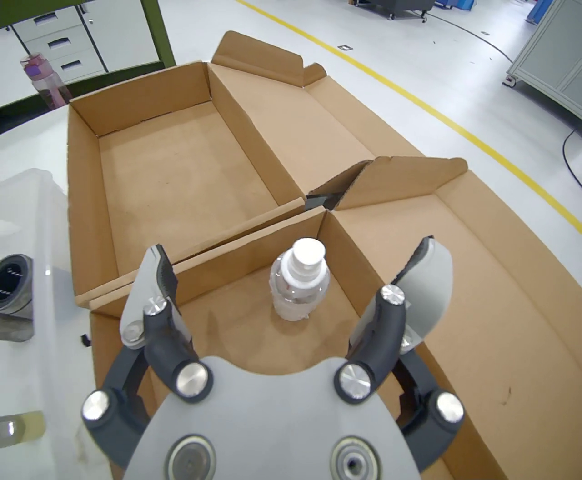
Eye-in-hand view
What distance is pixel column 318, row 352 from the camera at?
20.2 cm, roughly.
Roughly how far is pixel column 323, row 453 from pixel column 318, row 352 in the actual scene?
Looks like 17.3 cm.
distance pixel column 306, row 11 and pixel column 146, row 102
Best guess: 331.8 cm.
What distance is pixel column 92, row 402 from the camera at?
Maybe 6.1 cm.
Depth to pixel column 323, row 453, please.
4.4 cm, roughly.
